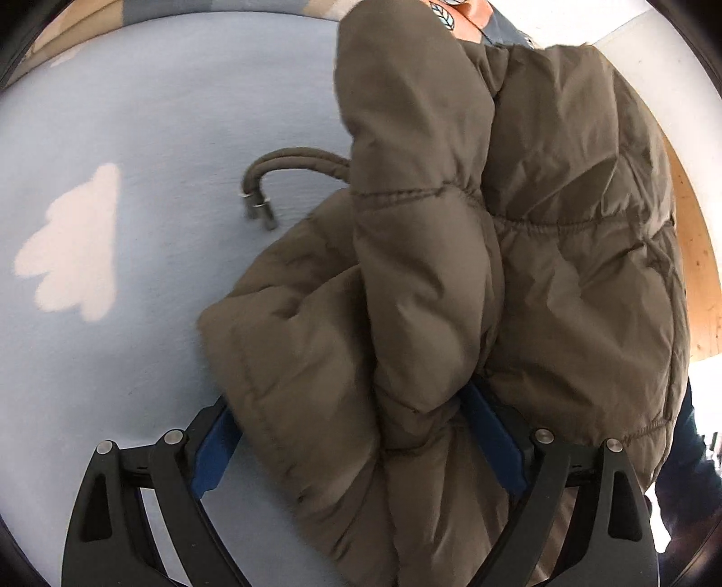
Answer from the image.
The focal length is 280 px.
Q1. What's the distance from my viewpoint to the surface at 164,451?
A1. about 5.6 cm

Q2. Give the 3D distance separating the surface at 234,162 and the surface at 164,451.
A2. about 13.7 cm

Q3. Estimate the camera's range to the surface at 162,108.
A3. about 10.8 cm

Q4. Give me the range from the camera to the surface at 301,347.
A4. about 7.9 cm

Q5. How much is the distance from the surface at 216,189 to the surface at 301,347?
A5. about 9.6 cm

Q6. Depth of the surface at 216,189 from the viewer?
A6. about 11.8 cm

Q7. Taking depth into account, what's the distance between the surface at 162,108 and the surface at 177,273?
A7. about 11.8 cm

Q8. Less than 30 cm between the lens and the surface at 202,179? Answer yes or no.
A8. yes

